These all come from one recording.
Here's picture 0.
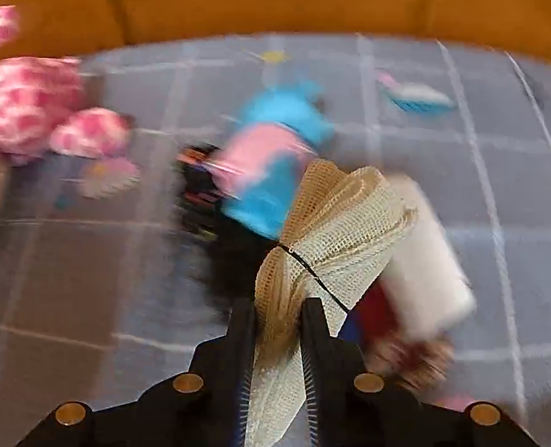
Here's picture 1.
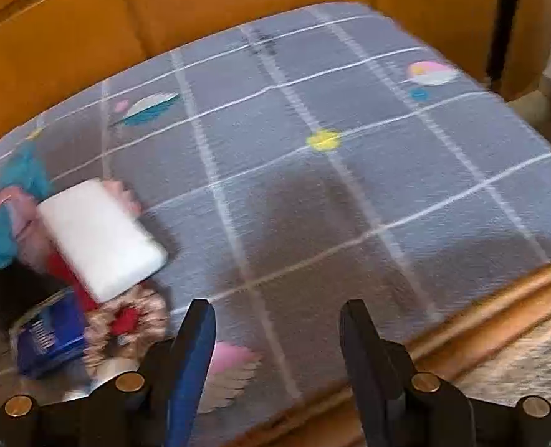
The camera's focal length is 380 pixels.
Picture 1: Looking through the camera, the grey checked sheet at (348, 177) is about 32.2 cm away.
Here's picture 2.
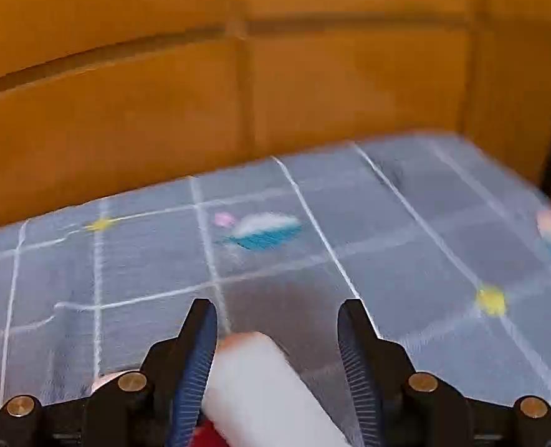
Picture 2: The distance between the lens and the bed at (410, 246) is 32.4 cm.
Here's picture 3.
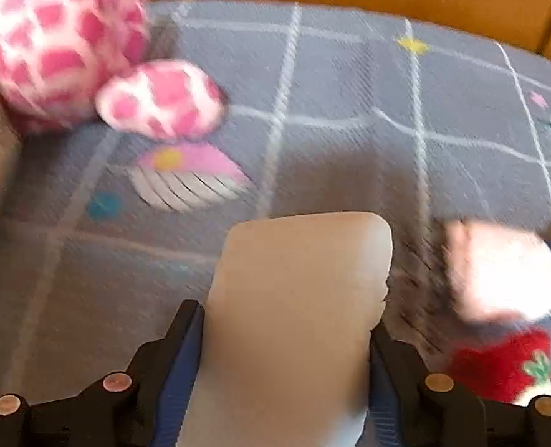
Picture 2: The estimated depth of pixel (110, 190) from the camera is 42.6 cm.
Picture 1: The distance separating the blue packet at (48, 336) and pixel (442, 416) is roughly 27.1 cm.
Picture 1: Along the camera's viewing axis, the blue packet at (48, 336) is 24.1 cm out.
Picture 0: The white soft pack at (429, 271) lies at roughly 20.9 cm from the camera.
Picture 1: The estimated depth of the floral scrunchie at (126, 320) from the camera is 24.7 cm.
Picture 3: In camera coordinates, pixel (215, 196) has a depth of 20.4 cm.
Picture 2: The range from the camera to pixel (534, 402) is 6.3 cm.
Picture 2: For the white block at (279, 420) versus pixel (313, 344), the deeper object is pixel (313, 344).
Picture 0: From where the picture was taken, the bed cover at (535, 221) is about 28.5 cm away.
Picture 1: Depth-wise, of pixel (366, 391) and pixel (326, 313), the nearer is pixel (366, 391).
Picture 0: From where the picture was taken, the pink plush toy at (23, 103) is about 25.3 cm away.
